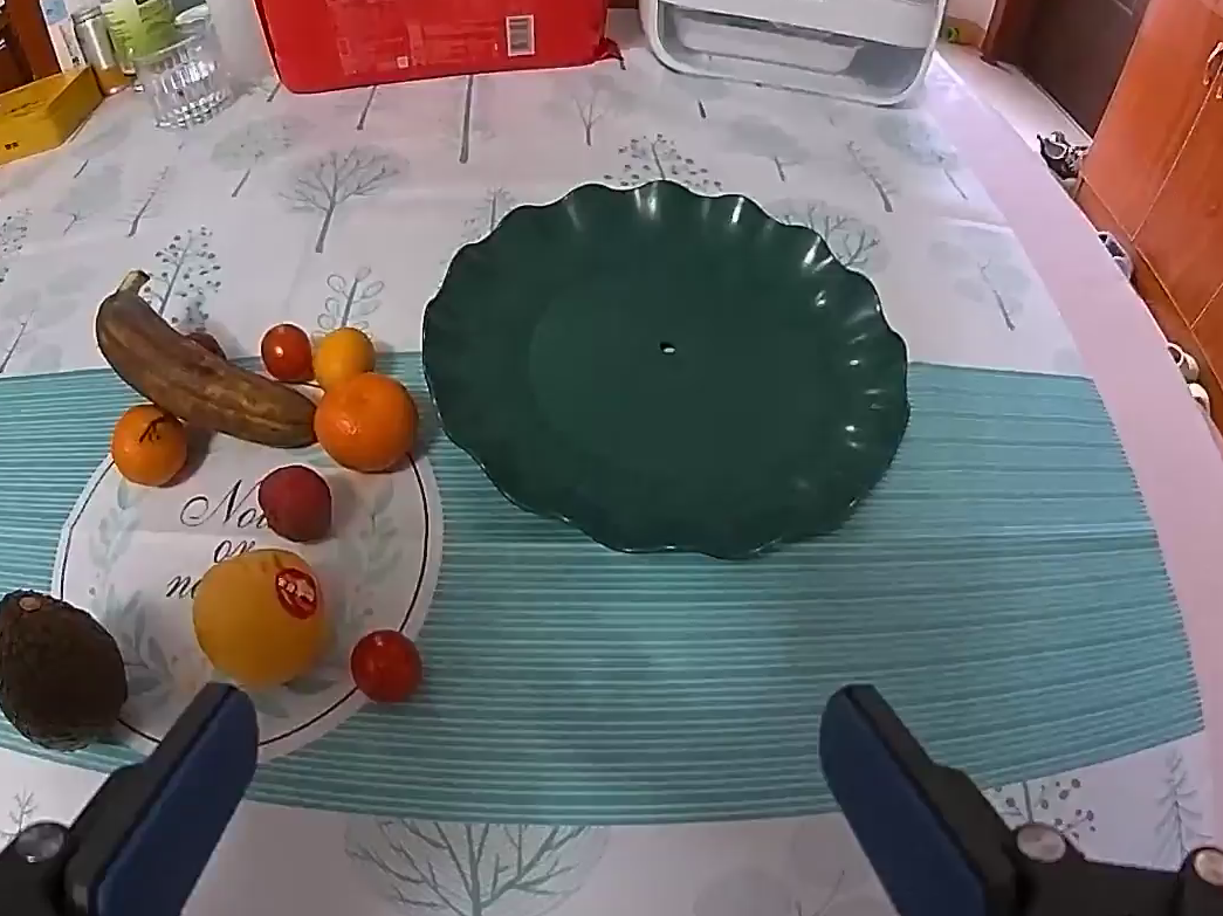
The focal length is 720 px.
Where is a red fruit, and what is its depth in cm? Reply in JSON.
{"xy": [383, 661], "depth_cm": 25.8}
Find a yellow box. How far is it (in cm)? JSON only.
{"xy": [32, 117], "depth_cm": 51.3}
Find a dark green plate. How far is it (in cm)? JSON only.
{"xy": [662, 365], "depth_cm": 34.7}
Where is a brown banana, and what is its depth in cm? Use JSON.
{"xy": [187, 381], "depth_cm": 30.3}
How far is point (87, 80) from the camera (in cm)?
55.8
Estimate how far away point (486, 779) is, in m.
0.255
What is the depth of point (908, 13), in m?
0.421
